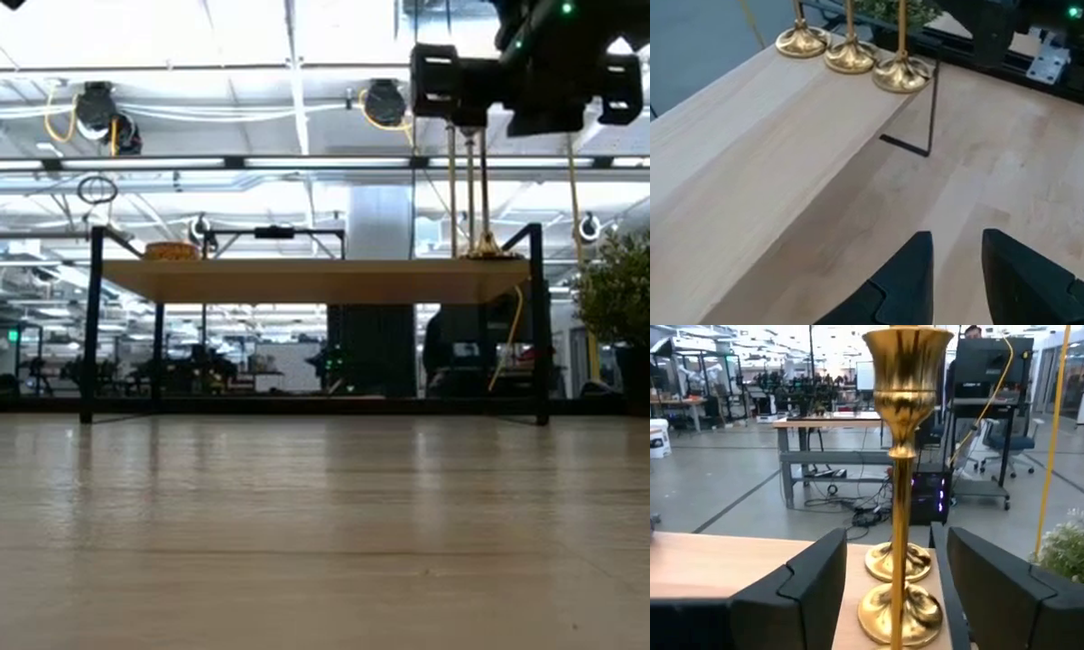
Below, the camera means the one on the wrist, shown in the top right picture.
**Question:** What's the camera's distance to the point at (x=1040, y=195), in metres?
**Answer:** 0.504 m

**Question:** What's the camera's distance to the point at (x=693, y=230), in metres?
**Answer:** 0.318 m

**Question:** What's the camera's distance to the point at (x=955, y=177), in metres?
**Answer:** 0.536 m

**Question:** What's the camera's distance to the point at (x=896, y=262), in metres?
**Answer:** 0.082 m

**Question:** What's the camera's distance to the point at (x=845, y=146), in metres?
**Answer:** 0.376 m

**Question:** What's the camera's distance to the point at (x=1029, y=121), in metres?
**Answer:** 0.609 m

